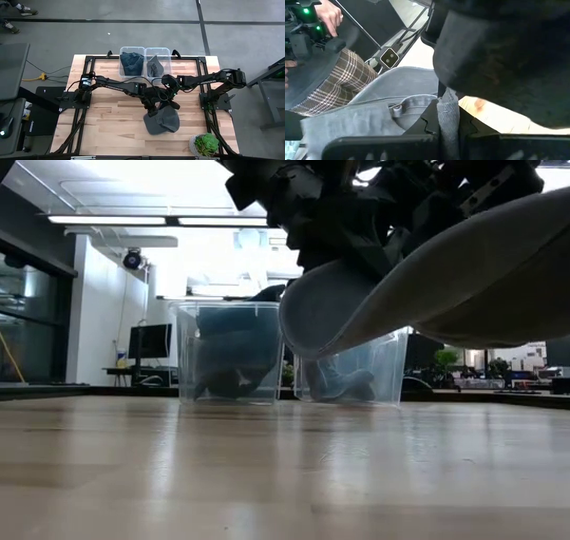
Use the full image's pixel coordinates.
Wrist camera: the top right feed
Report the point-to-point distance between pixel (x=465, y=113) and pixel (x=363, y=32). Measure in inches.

68.1

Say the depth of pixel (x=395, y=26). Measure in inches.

72.9

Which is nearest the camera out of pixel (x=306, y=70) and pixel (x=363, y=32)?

pixel (x=306, y=70)

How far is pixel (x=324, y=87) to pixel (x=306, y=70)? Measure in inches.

4.5

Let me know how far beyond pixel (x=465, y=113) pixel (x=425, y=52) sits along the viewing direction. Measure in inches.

12.4

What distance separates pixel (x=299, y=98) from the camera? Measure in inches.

27.1

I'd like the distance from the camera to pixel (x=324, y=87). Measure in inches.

29.9

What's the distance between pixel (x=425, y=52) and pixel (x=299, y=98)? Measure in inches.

27.7

